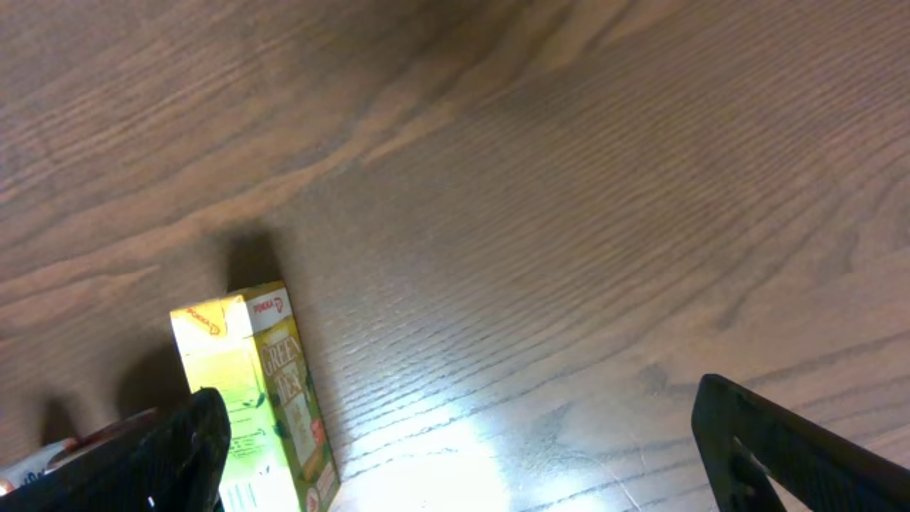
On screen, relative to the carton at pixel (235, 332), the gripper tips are lower.
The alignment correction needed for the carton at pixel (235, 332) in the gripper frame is 10.4 centimeters left and 5.5 centimeters down.
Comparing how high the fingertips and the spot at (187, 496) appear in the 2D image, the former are higher.
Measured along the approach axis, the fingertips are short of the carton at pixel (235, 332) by 11.3 centimeters.
